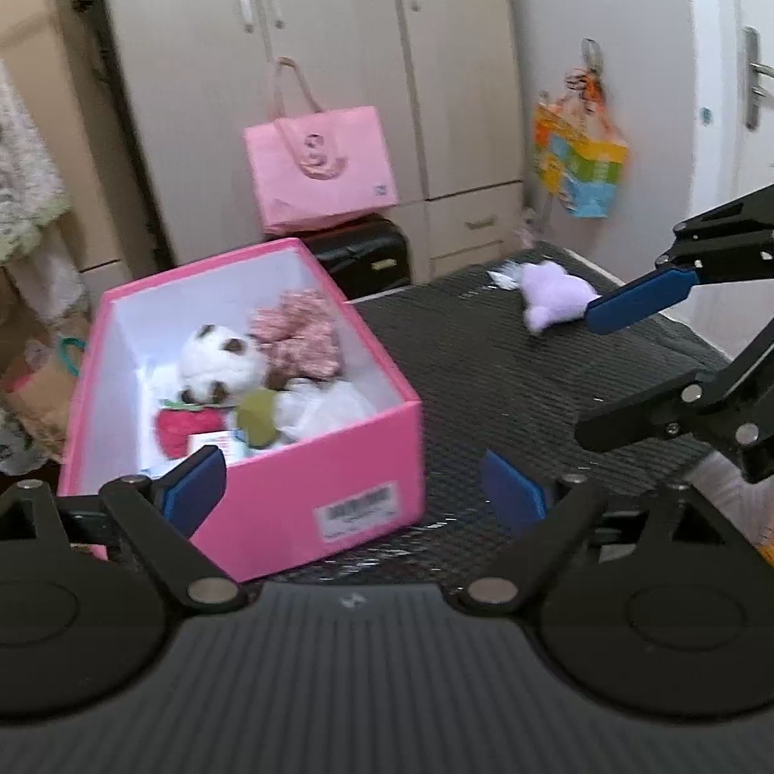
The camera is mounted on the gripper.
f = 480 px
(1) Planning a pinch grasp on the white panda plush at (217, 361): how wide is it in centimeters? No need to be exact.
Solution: 8 centimeters
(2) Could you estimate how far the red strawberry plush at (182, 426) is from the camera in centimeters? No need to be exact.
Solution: 36 centimeters
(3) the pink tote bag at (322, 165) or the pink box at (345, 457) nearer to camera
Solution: The pink box
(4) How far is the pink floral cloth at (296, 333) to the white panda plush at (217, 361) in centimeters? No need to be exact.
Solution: 8 centimeters
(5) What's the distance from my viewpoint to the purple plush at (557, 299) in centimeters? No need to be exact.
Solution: 44 centimeters
